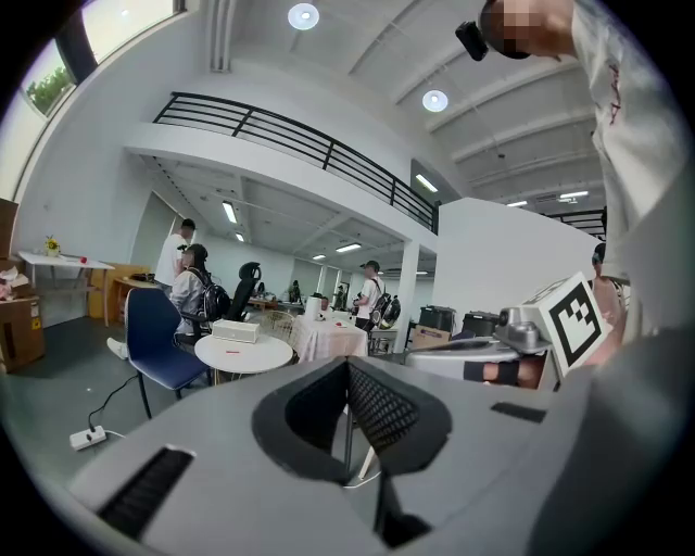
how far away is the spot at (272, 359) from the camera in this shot 67.9 cm
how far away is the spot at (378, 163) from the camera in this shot 309.0 cm
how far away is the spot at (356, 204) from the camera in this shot 255.6 cm
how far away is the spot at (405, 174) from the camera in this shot 354.3 cm
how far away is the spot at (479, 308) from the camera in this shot 267.7 cm
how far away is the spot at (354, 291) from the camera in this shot 637.9 cm
